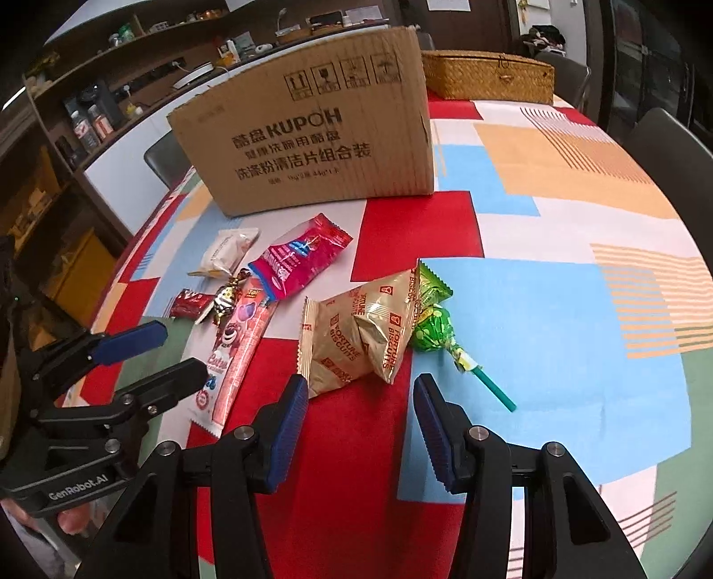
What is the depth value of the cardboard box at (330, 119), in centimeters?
17.2 cm
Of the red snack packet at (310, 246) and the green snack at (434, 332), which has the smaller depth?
the green snack
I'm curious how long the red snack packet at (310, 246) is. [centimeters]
6.8 cm
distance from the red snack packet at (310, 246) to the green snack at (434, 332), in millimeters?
104 mm
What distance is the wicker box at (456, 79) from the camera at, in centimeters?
34.0 cm
